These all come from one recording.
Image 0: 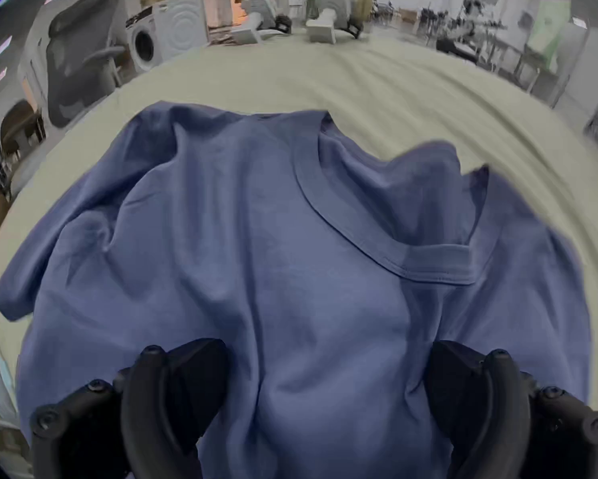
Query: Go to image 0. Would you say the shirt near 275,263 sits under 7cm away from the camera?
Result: no
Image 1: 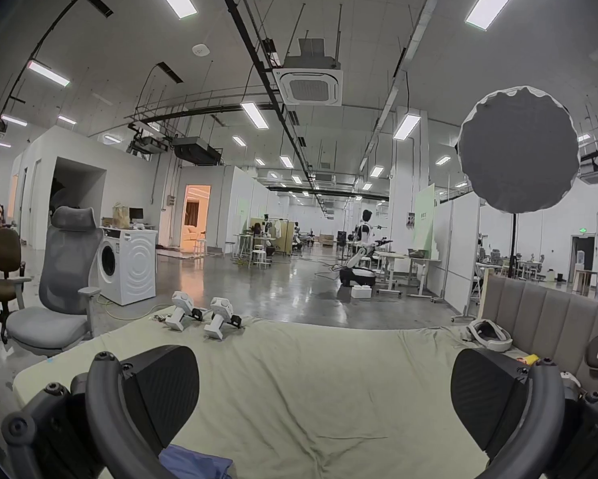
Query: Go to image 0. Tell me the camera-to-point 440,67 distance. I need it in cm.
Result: 34.3cm
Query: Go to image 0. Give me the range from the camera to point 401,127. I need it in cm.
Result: 18.3cm
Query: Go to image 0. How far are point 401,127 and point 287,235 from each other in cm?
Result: 14.9cm
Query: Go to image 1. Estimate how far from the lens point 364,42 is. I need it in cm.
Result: 365.2cm
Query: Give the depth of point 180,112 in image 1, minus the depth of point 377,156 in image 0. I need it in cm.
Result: 459.0cm
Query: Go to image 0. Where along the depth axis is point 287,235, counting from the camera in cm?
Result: 14.9cm
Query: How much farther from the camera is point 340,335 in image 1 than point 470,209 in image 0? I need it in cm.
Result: 94.9cm
